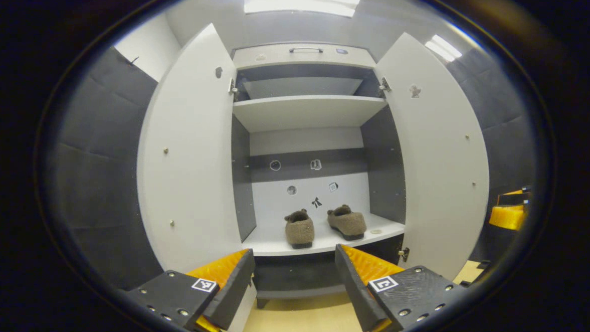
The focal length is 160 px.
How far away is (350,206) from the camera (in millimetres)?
696

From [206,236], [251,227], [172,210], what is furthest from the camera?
[251,227]

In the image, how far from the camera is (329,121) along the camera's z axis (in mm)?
650

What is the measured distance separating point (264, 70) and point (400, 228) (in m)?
0.767

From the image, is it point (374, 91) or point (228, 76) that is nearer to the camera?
point (228, 76)

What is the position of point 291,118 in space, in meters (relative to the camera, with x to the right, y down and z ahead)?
(-0.013, -0.208, 0.595)

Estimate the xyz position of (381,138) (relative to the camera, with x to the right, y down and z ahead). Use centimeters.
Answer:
(33.4, -12.0, 54.6)

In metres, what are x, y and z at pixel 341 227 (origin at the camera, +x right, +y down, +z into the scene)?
(0.135, 0.198, 0.414)

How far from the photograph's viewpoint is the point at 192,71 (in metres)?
0.202

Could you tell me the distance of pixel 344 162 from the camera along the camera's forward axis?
28.14 inches

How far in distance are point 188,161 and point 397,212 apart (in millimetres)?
608

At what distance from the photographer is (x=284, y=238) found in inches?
19.25

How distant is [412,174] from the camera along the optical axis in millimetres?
372

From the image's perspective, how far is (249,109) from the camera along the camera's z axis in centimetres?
48.0

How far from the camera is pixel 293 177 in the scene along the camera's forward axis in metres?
0.702

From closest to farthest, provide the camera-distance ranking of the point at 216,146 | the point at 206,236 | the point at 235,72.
the point at 206,236
the point at 216,146
the point at 235,72

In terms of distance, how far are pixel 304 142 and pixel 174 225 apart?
63.2 centimetres

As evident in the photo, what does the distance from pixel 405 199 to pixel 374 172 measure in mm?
243

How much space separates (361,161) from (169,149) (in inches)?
28.85

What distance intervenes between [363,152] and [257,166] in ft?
1.654

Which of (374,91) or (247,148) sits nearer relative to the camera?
(374,91)

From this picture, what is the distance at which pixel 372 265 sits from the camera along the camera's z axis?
0.090 meters

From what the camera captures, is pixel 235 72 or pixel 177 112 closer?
pixel 177 112
